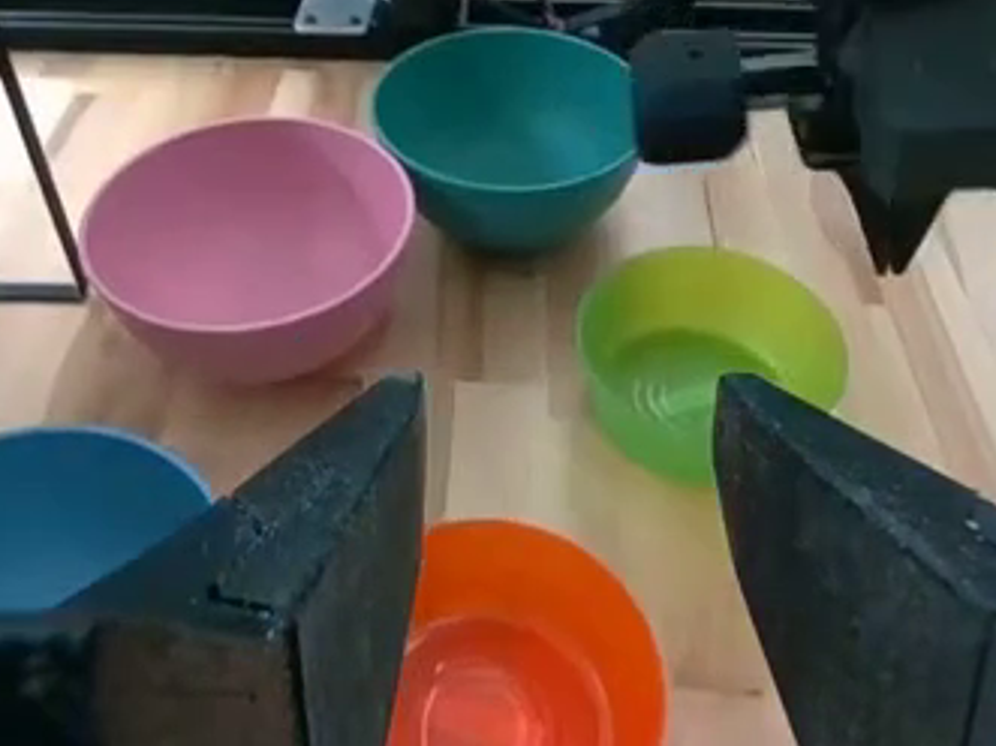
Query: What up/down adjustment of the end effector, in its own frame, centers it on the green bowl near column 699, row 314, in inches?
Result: The gripper should go 5.6 in down.
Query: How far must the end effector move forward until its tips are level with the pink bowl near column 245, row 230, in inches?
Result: The pink bowl near column 245, row 230 is 14.8 in ahead.
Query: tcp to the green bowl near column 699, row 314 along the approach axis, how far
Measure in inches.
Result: Around 13.8 in to go.
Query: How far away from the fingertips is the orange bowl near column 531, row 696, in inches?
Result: About 11.2 in.
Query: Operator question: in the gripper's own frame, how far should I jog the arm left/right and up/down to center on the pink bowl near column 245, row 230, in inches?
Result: Go 5.3 in left and 4.3 in down.
